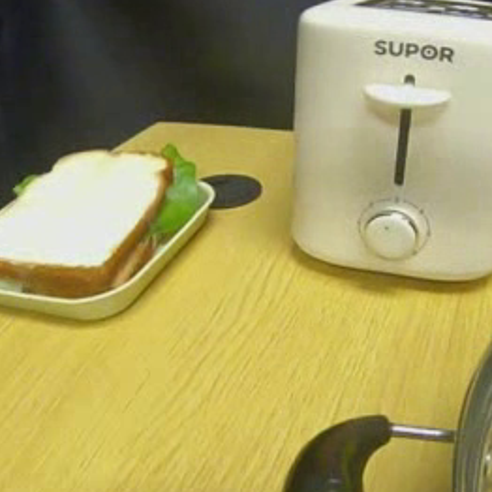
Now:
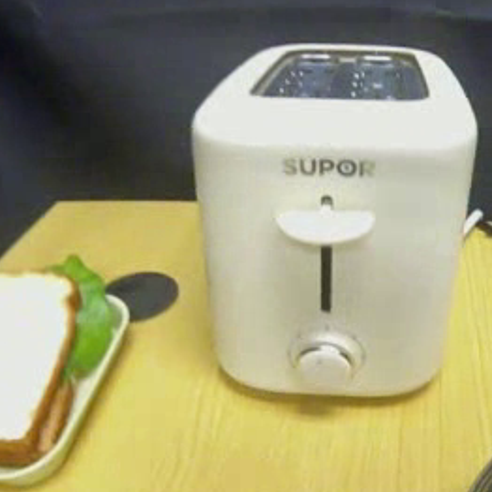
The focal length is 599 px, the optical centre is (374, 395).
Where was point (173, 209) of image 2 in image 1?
[264, 132]
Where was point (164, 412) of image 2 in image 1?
[233, 275]
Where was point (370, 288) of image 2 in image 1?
[442, 168]
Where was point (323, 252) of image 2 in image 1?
[402, 125]
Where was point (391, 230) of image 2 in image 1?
[465, 116]
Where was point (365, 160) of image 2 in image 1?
[446, 47]
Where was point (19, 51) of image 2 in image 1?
out of view
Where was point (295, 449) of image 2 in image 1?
[352, 316]
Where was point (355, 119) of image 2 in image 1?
[441, 21]
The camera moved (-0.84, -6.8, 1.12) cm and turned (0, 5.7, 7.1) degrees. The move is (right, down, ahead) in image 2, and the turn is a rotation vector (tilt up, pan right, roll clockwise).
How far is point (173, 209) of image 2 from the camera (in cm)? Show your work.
Match in image 1: (264, 132)
Lens distortion: too large to triangulate
Depth by eye ~ 43.2 cm
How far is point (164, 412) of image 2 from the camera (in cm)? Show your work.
Match in image 1: (233, 275)
Lens distortion: too large to triangulate
Depth by eye ~ 28.1 cm
